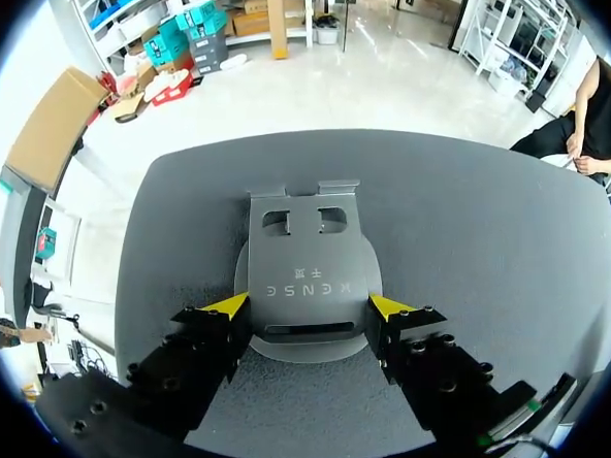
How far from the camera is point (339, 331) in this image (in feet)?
0.309

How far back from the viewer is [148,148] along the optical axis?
1132 millimetres

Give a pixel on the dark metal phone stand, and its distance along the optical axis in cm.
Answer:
[307, 253], 10.5 cm

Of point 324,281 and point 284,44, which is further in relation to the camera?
point 284,44

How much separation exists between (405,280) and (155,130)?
1.741 meters

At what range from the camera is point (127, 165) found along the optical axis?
1.101 meters

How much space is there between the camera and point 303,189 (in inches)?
5.47

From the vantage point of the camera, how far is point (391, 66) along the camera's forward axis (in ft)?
4.513

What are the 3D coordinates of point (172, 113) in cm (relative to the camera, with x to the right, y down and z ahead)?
(-99.7, -83.7, 123.6)

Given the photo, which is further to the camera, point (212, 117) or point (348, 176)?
point (212, 117)

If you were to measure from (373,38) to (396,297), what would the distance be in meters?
2.687

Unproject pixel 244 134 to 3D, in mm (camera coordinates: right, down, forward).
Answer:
(-344, -520, 1096)

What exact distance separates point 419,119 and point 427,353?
1.476 meters

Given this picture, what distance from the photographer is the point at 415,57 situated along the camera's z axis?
1.489 meters

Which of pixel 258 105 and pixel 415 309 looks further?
pixel 258 105

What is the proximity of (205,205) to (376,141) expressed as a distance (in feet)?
0.438

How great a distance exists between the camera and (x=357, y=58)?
1.412 m

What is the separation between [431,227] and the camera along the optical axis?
0.127 m
